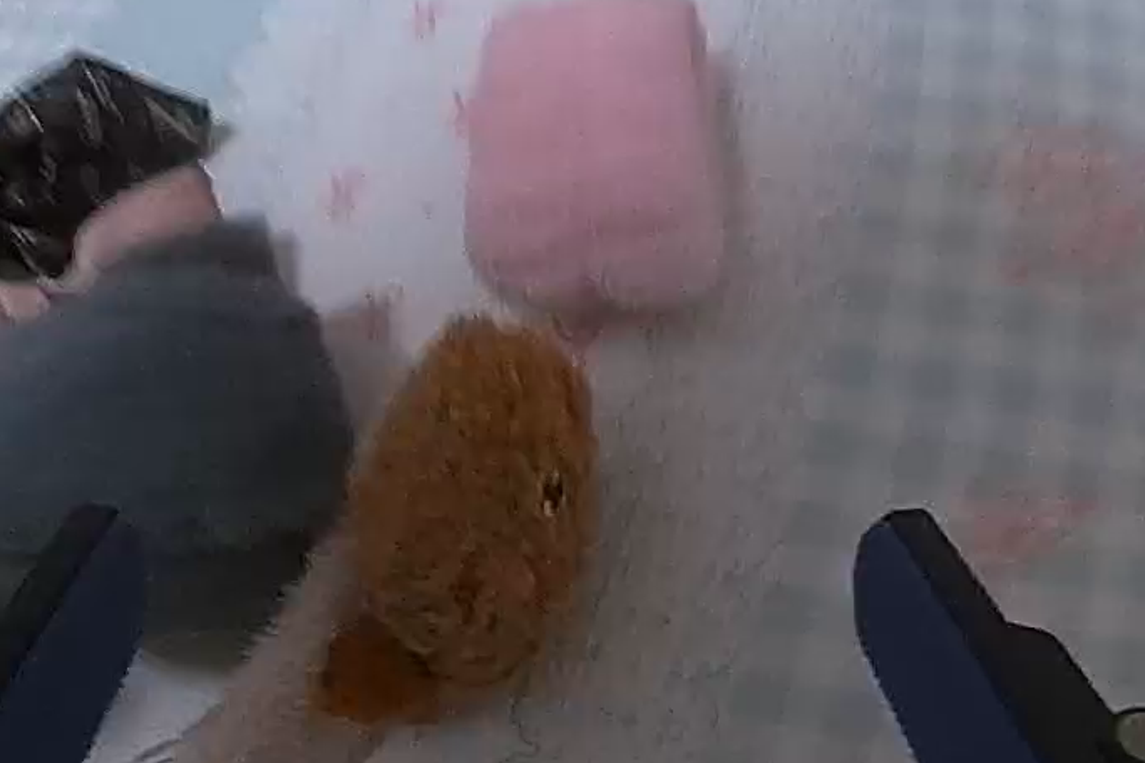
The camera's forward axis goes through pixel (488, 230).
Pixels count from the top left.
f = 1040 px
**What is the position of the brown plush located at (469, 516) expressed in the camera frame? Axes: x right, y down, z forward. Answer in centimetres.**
(-0.4, 4.4, 16.9)

